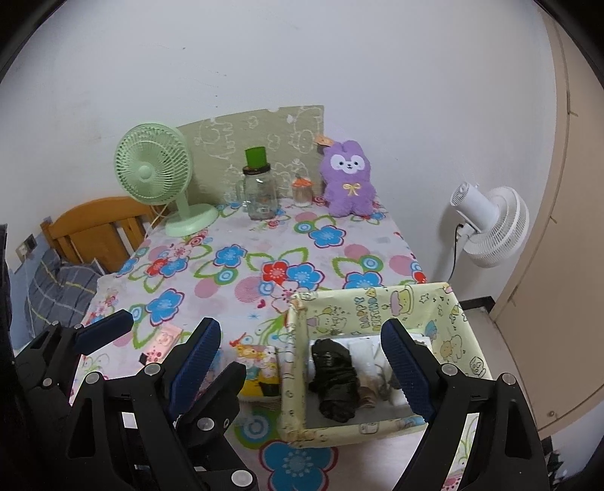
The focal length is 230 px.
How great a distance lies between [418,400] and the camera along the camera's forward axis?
0.067m

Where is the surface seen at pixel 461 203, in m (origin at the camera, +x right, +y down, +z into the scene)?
(0.474, -0.162, 0.548)

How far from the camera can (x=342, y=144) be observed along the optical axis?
0.598m

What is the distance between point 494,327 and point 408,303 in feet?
4.344

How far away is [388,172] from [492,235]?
0.388m

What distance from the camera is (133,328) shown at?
338 mm

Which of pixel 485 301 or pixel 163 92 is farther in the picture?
pixel 485 301

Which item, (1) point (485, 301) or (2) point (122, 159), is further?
(1) point (485, 301)

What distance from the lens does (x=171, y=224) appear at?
604mm

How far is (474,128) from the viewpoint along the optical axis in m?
0.529

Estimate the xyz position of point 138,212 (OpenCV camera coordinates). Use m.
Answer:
(-0.587, -0.169, 0.684)

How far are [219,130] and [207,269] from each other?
1.383 feet

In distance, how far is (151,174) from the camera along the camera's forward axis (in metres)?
0.427

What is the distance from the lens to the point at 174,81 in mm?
462

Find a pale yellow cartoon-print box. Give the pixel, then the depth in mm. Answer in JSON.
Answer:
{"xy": [377, 306], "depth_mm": 260}

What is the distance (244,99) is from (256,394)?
678 mm

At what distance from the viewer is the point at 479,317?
1075 mm

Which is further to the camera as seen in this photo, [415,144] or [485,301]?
[485,301]
